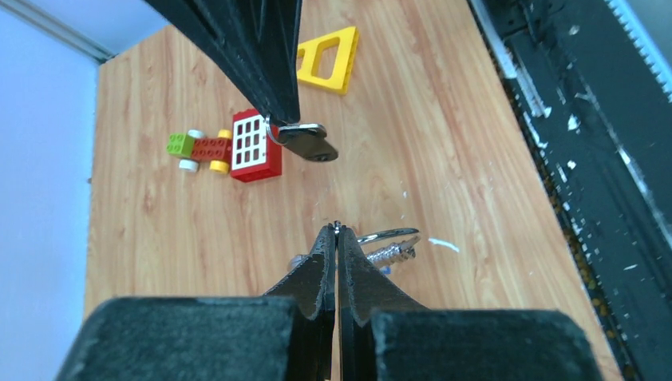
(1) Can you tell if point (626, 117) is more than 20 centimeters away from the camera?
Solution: Yes.
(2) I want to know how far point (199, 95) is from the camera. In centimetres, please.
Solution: 59.1 centimeters.
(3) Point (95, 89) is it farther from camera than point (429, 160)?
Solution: Yes.
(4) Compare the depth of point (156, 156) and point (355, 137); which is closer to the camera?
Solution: Point (355, 137).
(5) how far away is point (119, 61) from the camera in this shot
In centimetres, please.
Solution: 72.5 centimeters.
